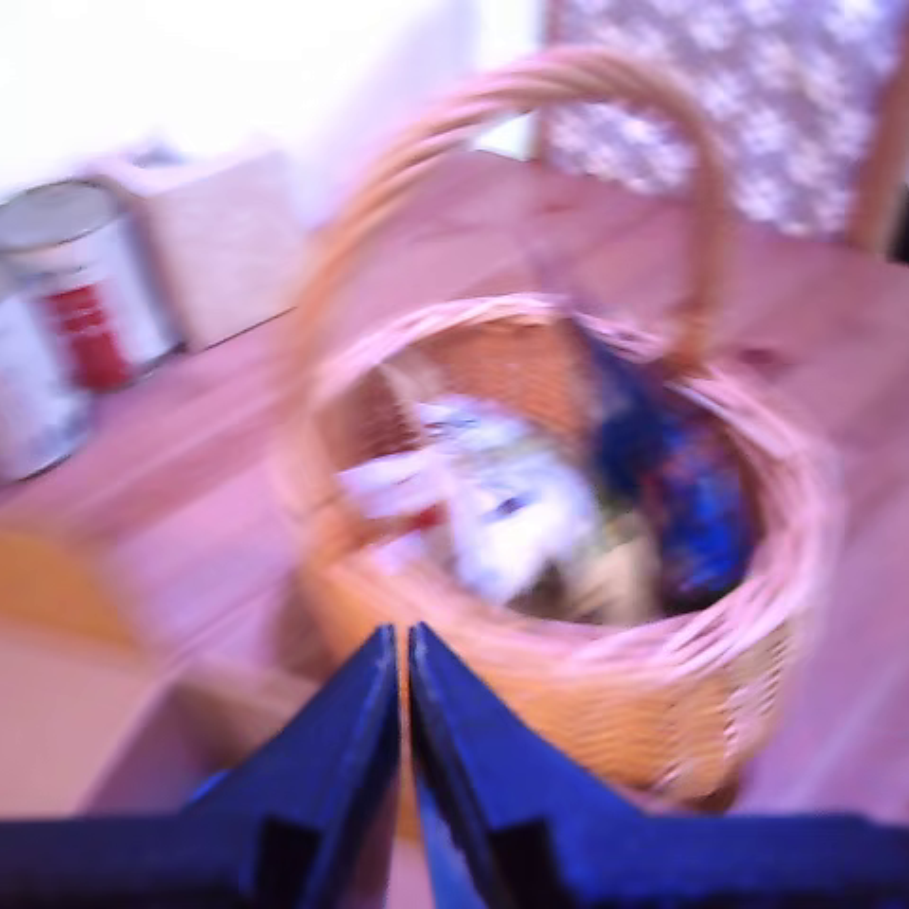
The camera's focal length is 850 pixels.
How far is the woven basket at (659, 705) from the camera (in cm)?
26.1
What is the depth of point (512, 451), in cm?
33.9
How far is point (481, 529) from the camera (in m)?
0.299
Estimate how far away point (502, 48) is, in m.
0.804
